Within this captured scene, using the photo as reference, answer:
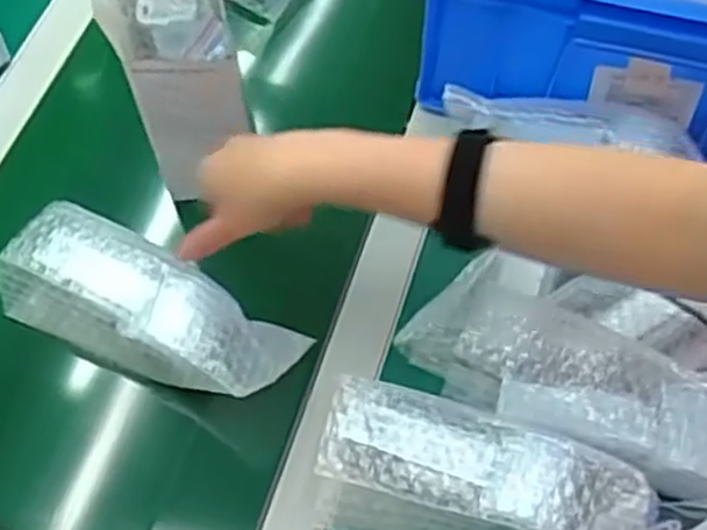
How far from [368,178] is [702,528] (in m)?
0.30

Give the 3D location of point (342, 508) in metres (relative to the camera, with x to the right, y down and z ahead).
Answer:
(-0.007, 0.157, 0.557)

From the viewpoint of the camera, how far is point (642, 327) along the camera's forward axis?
22.64 inches

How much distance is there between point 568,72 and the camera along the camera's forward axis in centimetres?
64.7

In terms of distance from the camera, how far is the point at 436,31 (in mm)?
651

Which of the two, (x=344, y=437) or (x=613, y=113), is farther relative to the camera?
(x=613, y=113)

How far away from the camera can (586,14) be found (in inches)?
22.92

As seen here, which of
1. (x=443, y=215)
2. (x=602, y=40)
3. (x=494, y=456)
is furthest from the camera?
(x=602, y=40)

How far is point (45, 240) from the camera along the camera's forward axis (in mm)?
605

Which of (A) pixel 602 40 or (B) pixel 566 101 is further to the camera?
(B) pixel 566 101

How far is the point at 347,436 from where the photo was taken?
0.55 m

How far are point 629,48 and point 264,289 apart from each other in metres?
0.35

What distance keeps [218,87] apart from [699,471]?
38.4cm

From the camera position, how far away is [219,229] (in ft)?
1.73

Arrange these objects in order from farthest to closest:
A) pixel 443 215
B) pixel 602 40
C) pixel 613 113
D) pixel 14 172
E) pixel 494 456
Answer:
pixel 14 172 → pixel 613 113 → pixel 602 40 → pixel 494 456 → pixel 443 215

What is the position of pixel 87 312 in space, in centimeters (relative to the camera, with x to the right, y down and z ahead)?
(-18.1, 3.2, 59.2)

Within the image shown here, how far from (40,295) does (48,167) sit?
50.1 centimetres

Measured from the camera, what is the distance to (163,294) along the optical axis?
580 millimetres

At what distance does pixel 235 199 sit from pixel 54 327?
0.20 meters

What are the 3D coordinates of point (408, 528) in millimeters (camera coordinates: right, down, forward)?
(35, 167, 550)

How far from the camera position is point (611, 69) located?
0.64 m

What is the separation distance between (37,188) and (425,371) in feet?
2.18

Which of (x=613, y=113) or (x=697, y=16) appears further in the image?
(x=613, y=113)
